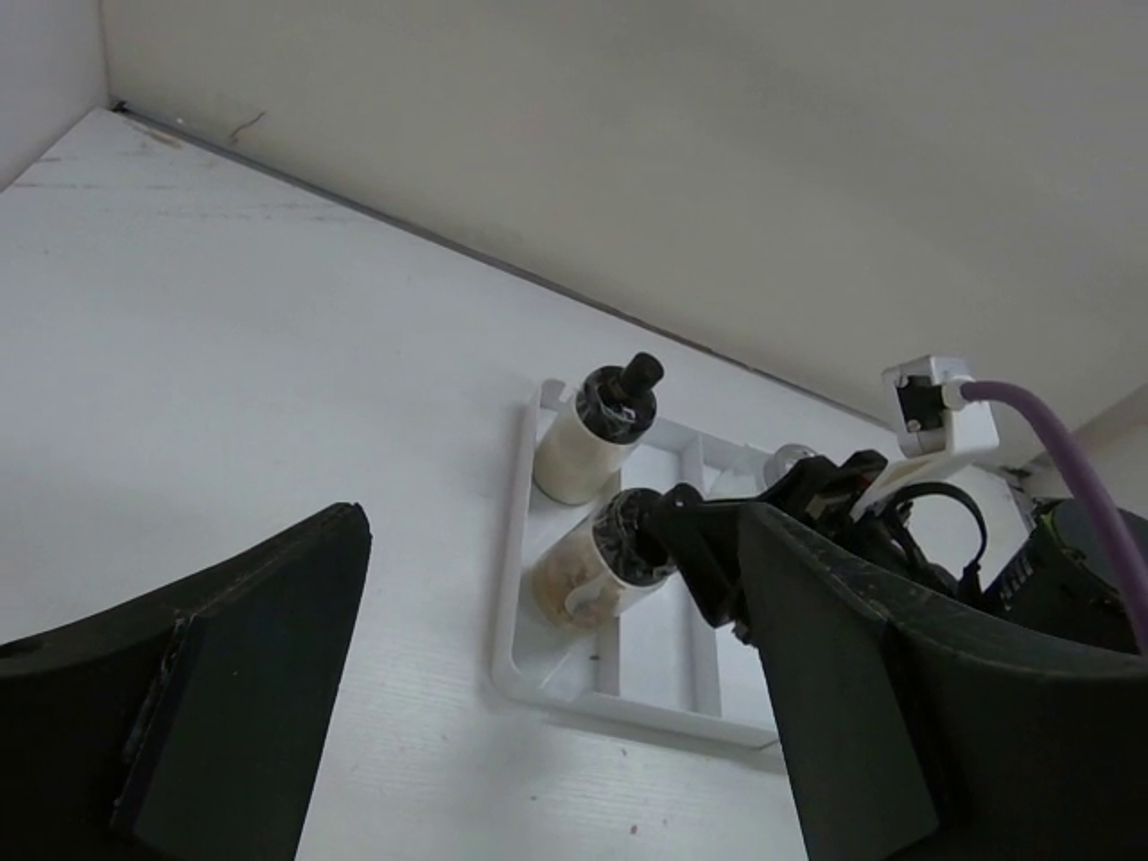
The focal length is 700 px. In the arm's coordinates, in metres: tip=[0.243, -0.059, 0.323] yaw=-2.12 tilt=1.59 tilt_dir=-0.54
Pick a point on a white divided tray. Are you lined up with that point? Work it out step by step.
White divided tray: at (659, 671)
Going straight down, the gripper lands at: (318, 823)
Gap right in the image ≈ 0.217 m
Gap up in the image ≈ 0.120 m
Image right, in the arm's axes = (cos(yaw), sin(yaw)) = (cos(-2.12), sin(-2.12)) = (-0.522, -0.853)
Image up, in the arm's axes = (-sin(yaw), cos(yaw)) = (0.853, -0.522)
Move = gap right * image right + gap up * image up = 0.217 * (-0.522, -0.853) + 0.120 * (0.853, -0.522) = (-0.011, -0.248) m
Target = tip + move = (0.243, -0.059) + (-0.011, -0.248) = (0.232, -0.307) m
Length of the move = sqrt((-0.011)^2 + (-0.248)^2) = 0.248 m
Lined up (within 0.02 m)? 0.248 >= 0.02, so no
